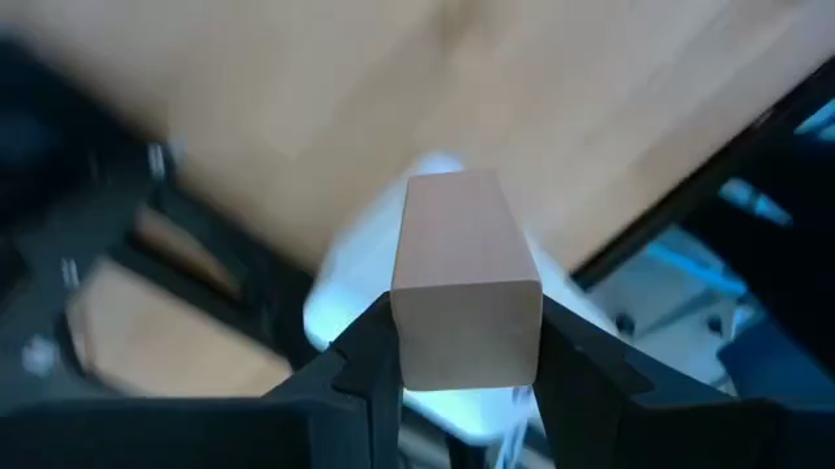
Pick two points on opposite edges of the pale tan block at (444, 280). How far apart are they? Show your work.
Real size: about 3.0 cm
Edges: (393, 283), (538, 276)
Size in pixels = sqrt((538 - 393)^2 + (283 - 276)^2) = 145 px
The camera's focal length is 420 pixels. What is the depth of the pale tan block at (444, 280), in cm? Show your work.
Distance = focal length * real size / size in pixels = 420 * 3.0 / 145 = 8.7 cm
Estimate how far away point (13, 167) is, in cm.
23.2
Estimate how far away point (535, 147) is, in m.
0.33
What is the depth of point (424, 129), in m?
0.31
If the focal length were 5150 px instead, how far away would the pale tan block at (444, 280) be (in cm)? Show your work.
Distance = focal length * real size / size in pixels = 5150 * 3.0 / 145 = 106.6 cm
